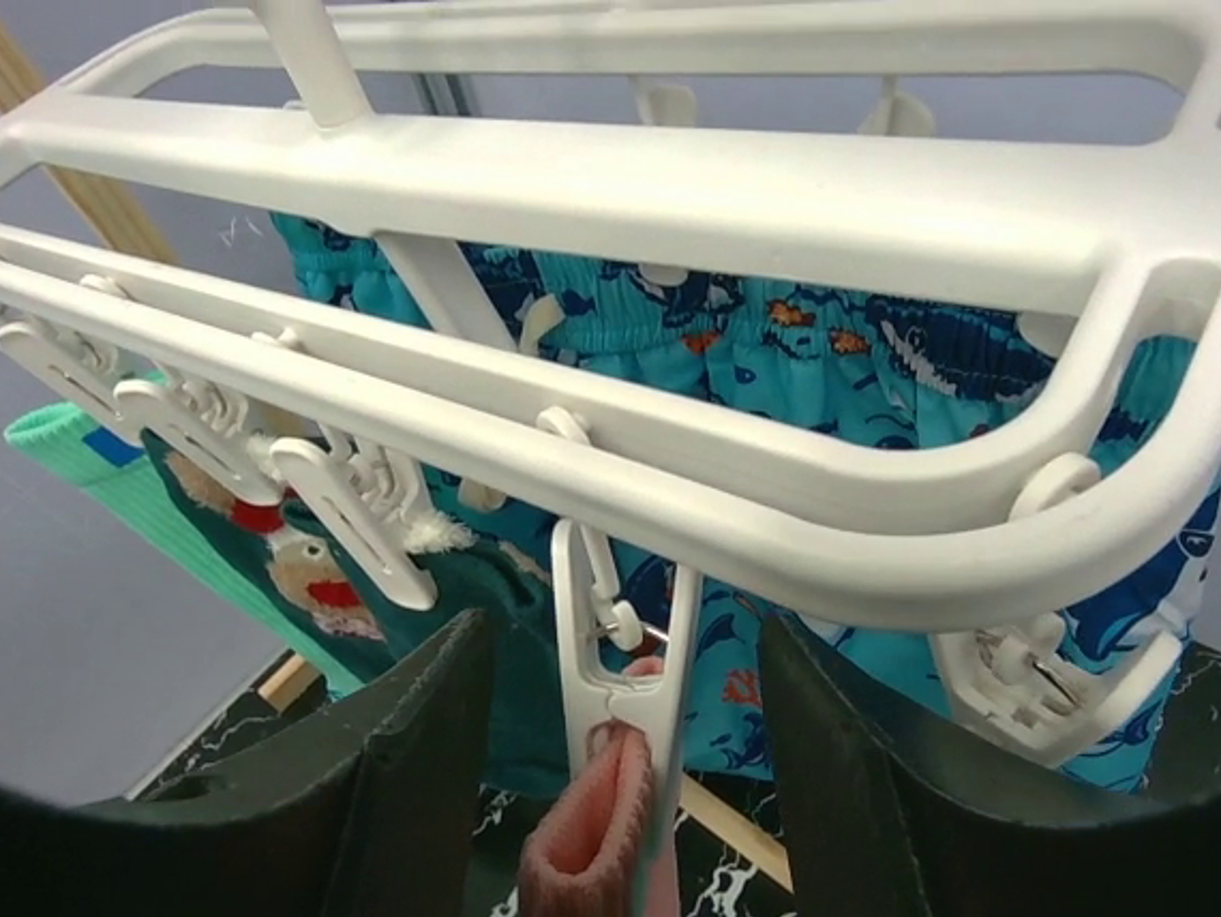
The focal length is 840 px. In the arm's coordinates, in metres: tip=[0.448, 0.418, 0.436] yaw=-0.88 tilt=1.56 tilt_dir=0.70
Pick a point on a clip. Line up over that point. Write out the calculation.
Clip: pixel (598, 695)
Where the gripper would land: (623, 632)
Offset right in the image ~ -0.005 m
Offset up in the image ~ -0.011 m
Image right, in the arm's axes = (cos(yaw), sin(yaw)) = (cos(-0.88), sin(-0.88)) = (0.637, -0.771)
Image up, in the arm's axes = (-sin(yaw), cos(yaw)) = (0.771, 0.637)
Move = offset right * image right + offset up * image up = -0.005 * (0.637, -0.771) + (-0.011) * (0.771, 0.637) = (-0.012, -0.003) m
Goal = tip + move = (0.448, 0.418) + (-0.012, -0.003) = (0.436, 0.415) m
Length of the move = sqrt((-0.012)**2 + (-0.003)**2) = 0.012 m
Already lined up (within 0.02 m)? 0.012 < 0.02, so yes
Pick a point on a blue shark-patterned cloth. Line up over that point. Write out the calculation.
Blue shark-patterned cloth: pixel (870, 369)
Where the gripper would land: (623, 632)
Offset right in the image ~ 0.063 m
Offset up in the image ~ 0.111 m
Image right, in the arm's axes = (cos(yaw), sin(yaw)) = (cos(-0.88), sin(-0.88)) = (0.637, -0.771)
Image up, in the arm's axes = (-sin(yaw), cos(yaw)) = (0.771, 0.637)
Move = offset right * image right + offset up * image up = 0.063 * (0.637, -0.771) + 0.111 * (0.771, 0.637) = (0.126, 0.022) m
Goal = tip + move = (0.448, 0.418) + (0.126, 0.022) = (0.574, 0.440) m
Length of the move = sqrt(0.126**2 + 0.022**2) = 0.128 m
Already lined up (within 0.02 m)? 0.128 >= 0.02, so no
